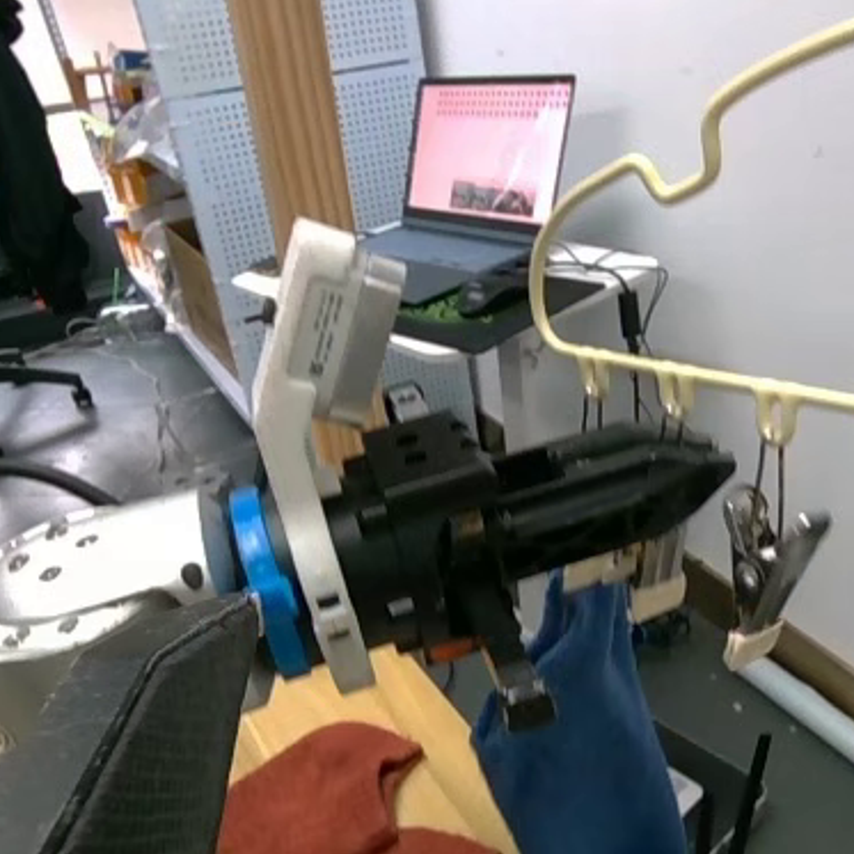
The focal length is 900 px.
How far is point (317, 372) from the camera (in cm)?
21.2
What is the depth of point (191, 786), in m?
0.083
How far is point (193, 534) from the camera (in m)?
0.224
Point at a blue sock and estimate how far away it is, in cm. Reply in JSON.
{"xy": [587, 777], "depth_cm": 32.9}
